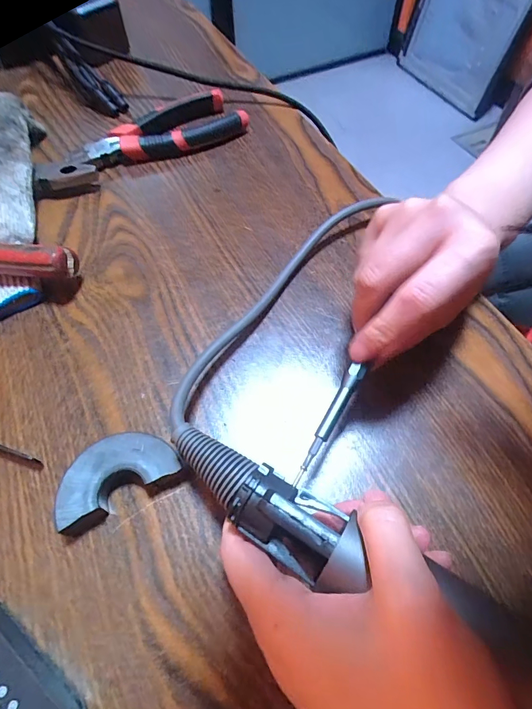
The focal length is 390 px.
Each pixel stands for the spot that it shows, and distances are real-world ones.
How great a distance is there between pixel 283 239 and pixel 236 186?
74mm

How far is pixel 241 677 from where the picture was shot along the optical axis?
0.541 feet

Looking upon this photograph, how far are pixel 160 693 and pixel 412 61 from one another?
2.039m

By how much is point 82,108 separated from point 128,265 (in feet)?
0.718

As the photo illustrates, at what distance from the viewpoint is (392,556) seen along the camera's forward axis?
5.11 inches

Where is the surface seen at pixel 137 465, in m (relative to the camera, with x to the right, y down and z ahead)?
(-0.064, 0.056, 0.197)

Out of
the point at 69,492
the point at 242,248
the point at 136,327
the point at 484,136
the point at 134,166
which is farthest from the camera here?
the point at 484,136

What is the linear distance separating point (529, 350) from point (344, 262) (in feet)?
0.431

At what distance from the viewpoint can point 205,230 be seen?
302 millimetres

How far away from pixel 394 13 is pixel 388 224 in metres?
1.778

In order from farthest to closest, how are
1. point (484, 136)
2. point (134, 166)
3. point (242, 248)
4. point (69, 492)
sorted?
1. point (484, 136)
2. point (134, 166)
3. point (242, 248)
4. point (69, 492)

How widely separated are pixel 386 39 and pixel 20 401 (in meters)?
1.983

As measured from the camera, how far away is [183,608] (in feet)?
0.583

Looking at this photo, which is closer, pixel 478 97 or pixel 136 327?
pixel 136 327

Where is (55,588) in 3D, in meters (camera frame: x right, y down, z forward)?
(-0.097, 0.108, 0.182)

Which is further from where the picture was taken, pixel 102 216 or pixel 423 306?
pixel 102 216

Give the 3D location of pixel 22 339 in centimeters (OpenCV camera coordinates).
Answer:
(-15.4, -0.9, 24.9)

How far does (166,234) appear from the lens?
29.9 centimetres

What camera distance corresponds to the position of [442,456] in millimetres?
212

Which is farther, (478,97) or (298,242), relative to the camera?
(478,97)

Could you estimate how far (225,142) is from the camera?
351mm

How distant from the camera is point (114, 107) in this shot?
0.376 metres

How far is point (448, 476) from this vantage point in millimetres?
208
